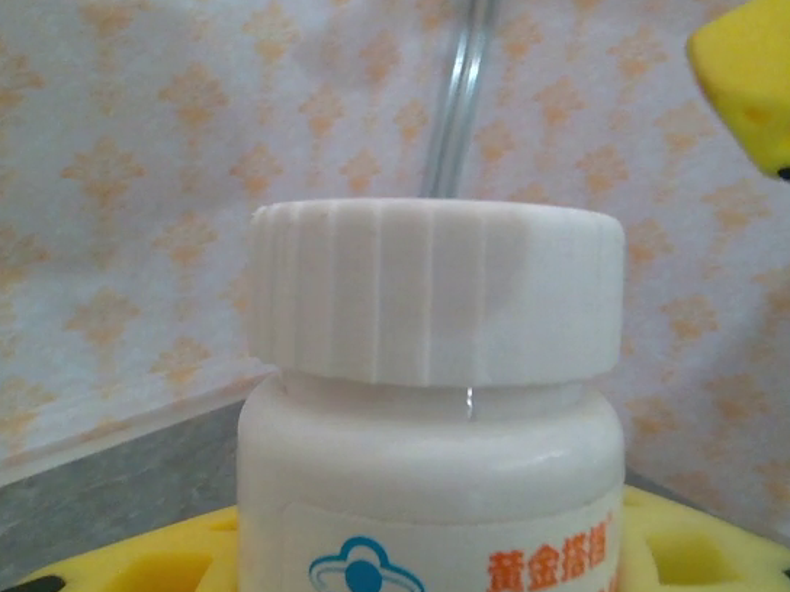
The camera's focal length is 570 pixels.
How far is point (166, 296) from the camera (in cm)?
51.7
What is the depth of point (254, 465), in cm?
6.0
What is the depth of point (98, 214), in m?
0.44
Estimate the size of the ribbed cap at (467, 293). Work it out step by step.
True size ≈ 4.0 cm
Edges: (250, 288), (622, 298)
Size in pixels = √((622 - 250)² + (298 - 288)²) = 372 px
